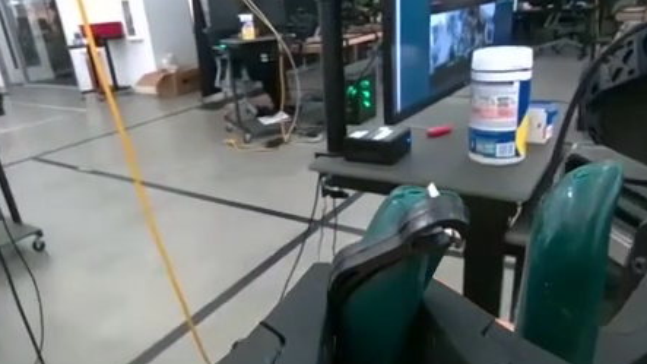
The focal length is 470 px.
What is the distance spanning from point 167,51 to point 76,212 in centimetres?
357.6

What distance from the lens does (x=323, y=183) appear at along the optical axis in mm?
1075

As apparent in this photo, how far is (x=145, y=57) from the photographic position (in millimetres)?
6671

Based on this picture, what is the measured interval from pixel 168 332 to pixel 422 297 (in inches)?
95.60

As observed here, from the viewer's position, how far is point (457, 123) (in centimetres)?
123.2

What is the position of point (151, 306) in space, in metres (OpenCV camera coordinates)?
(-0.922, 0.664, 2.478)

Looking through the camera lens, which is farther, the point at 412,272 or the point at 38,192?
the point at 38,192

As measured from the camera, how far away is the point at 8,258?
308.1 centimetres

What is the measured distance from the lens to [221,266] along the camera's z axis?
283.3 cm

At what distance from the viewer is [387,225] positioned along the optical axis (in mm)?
79

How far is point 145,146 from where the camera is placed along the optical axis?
5.227 meters

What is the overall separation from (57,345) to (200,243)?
1095mm

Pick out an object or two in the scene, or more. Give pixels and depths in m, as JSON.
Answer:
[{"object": "white tub", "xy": [500, 103], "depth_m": 0.917}, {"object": "dark desk", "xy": [427, 168], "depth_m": 0.981}]

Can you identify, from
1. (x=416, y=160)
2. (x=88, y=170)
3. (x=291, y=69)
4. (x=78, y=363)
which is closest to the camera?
(x=416, y=160)

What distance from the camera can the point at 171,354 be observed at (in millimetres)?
2119

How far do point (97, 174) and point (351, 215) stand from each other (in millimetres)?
2755

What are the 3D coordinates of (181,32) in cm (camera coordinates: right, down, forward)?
(-202.2, -212.0, 672.9)

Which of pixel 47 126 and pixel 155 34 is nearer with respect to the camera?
pixel 47 126
